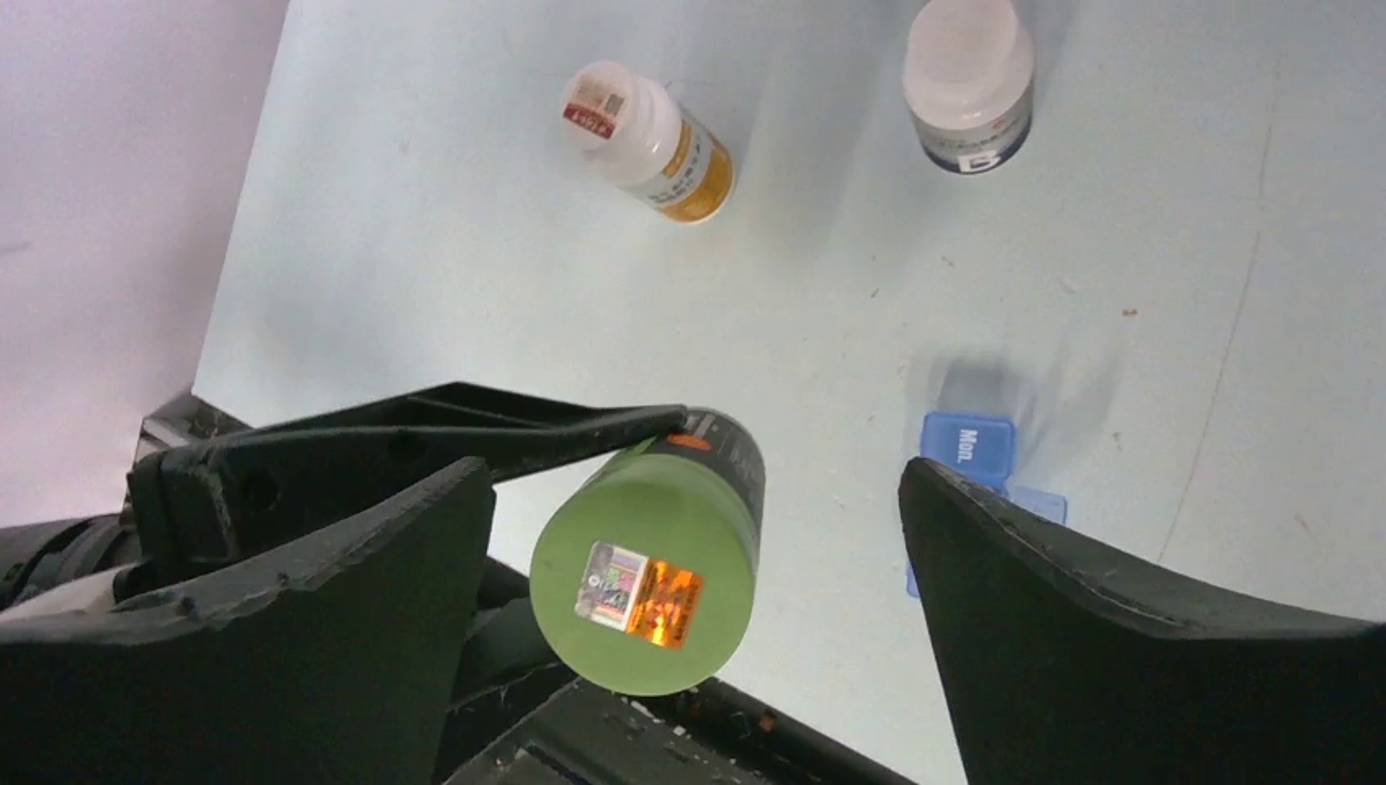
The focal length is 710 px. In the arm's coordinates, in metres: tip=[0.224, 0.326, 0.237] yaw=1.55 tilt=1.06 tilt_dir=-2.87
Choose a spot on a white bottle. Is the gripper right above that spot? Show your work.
White bottle: pixel (970, 56)
Going straight down, the gripper lands at: (696, 475)
Offset right in the image ≈ 0.048 m
Offset up in the image ≈ 0.153 m
Image right, in the arm's axes = (cos(yaw), sin(yaw)) = (cos(1.55), sin(1.55)) = (0.021, 1.000)
Image up, in the arm's axes = (-sin(yaw), cos(yaw)) = (-1.000, 0.021)
Move = offset right × image right + offset up × image up = 0.048 × (0.021, 1.000) + 0.153 × (-1.000, 0.021) = (-0.152, 0.051) m
New position = tip + move = (0.224, 0.326) + (-0.152, 0.051) = (0.072, 0.377) m
Length of the move = √((-0.152)² + 0.051²) = 0.160 m
Lined up (within 0.02 m)? 0.160 ≥ 0.02, so no
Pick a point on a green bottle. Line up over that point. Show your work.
Green bottle: pixel (648, 551)
Going straight down, the gripper lands at: (696, 475)
Offset right in the image ≈ -0.009 m
Offset up in the image ≈ -0.016 m
Image right, in the arm's axes = (cos(yaw), sin(yaw)) = (cos(1.55), sin(1.55)) = (0.021, 1.000)
Image up, in the arm's axes = (-sin(yaw), cos(yaw)) = (-1.000, 0.021)
Move = offset right × image right + offset up × image up = -0.009 × (0.021, 1.000) + (-0.016) × (-1.000, 0.021) = (0.016, -0.009) m
New position = tip + move = (0.224, 0.326) + (0.016, -0.009) = (0.240, 0.317) m
Length of the move = √(0.016² + (-0.009)²) = 0.018 m
Already lined up (within 0.02 m)? 0.018 < 0.02, so yes
